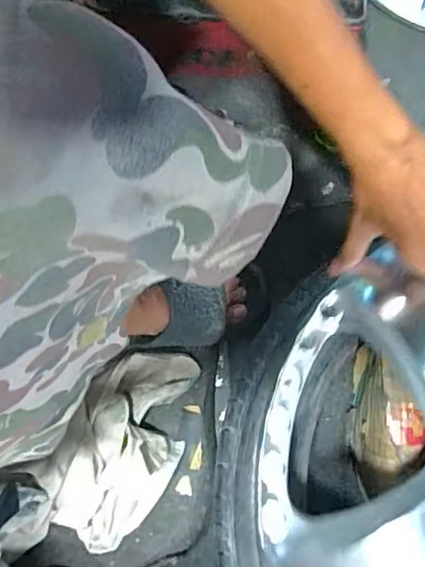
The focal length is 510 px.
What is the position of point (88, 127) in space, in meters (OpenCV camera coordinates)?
(-0.041, -0.054, 0.170)

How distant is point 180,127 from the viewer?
18.7 centimetres

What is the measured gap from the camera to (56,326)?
10.34 inches

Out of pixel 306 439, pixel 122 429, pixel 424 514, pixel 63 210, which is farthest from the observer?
pixel 122 429

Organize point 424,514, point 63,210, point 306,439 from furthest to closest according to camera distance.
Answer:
point 306,439
point 424,514
point 63,210

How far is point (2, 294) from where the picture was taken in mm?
206

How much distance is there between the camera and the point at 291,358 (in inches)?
17.56

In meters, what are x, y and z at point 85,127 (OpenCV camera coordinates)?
(-0.041, -0.054, 0.169)

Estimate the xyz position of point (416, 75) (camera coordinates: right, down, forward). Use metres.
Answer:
(0.300, -0.308, 0.675)

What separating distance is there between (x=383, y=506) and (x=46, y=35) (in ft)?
1.226

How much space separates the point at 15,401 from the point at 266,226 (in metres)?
0.167

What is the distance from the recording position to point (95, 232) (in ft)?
0.620

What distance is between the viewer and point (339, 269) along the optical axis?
45.2cm

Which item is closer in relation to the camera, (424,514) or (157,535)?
(424,514)

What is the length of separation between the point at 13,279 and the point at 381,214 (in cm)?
27.6

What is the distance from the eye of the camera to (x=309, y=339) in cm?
44.7

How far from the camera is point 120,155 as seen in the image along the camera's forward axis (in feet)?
0.583

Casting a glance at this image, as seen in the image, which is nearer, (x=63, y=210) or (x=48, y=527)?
(x=63, y=210)

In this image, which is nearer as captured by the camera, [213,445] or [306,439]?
[306,439]

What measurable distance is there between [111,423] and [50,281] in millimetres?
442

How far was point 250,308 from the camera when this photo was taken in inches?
25.58

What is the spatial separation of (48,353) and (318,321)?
0.789 feet

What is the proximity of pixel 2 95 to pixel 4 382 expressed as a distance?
150mm
